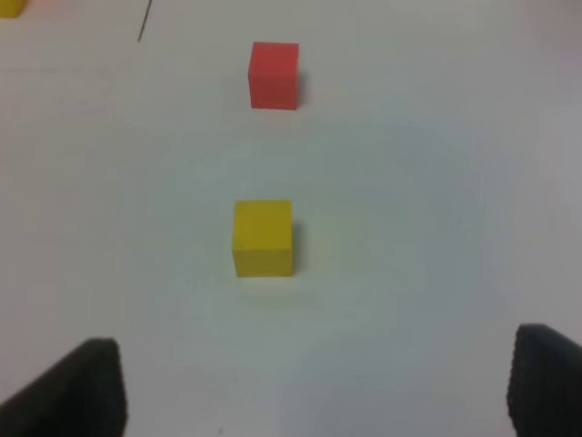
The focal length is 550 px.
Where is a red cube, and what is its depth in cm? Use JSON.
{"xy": [274, 75], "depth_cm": 45.2}
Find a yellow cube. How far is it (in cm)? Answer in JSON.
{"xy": [263, 238], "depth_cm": 35.4}
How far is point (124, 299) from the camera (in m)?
0.373
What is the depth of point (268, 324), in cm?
36.3
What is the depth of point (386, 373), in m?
0.345
